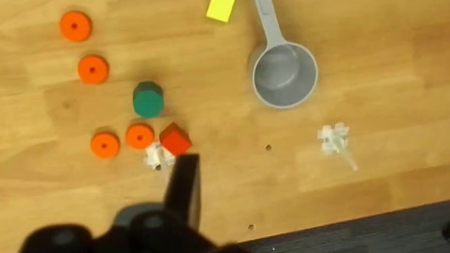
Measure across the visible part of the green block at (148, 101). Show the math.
Real span ≈ 4.6 cm
Edge pixels: (148, 81), (148, 117)
Span in pixels = 117 - 81 = 36 px
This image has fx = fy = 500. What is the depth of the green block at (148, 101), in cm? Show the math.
Depth = focal length × real span / span in pixels = 500 × 4.6 / 36 = 63.9 cm
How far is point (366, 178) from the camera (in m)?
0.779
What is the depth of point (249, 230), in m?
0.773
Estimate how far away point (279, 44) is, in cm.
67.5
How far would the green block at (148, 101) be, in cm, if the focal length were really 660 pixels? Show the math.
Depth = focal length × real span / span in pixels = 660 × 4.6 / 36 = 84.3 cm
